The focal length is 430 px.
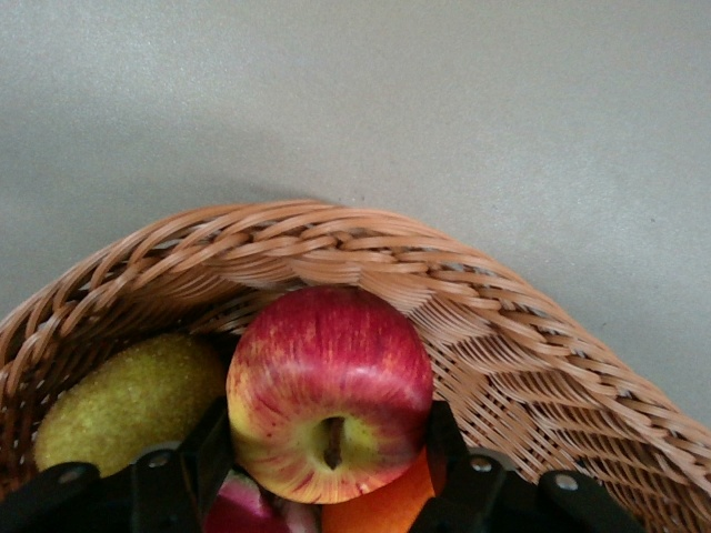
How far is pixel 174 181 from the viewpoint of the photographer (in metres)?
0.182

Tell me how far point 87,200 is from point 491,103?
0.176 m

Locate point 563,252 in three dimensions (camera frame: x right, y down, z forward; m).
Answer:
(0.091, -0.008, 0.191)

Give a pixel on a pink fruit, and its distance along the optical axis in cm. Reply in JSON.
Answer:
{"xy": [238, 510], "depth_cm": 15.2}

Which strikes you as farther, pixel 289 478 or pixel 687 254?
pixel 687 254

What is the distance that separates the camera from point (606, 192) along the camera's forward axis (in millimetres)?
186

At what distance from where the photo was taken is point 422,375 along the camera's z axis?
138mm

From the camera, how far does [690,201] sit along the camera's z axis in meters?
0.187

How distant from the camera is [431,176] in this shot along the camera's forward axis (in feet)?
0.601

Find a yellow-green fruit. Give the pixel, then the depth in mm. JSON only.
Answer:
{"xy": [128, 400], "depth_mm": 134}

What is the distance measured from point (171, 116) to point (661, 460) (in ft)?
0.751

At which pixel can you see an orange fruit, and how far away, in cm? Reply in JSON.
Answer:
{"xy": [383, 505], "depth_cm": 14.1}

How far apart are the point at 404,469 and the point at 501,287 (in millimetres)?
68

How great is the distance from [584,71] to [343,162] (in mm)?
106

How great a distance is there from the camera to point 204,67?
6.77 inches

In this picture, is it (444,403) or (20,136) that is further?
(20,136)

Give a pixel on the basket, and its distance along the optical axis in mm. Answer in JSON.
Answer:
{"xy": [366, 244], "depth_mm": 127}

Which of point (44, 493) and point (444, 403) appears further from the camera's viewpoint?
point (444, 403)

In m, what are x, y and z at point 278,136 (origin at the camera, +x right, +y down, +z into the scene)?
(-0.033, -0.056, 0.178)

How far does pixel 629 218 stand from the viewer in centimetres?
18.9

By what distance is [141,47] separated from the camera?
17.0 centimetres
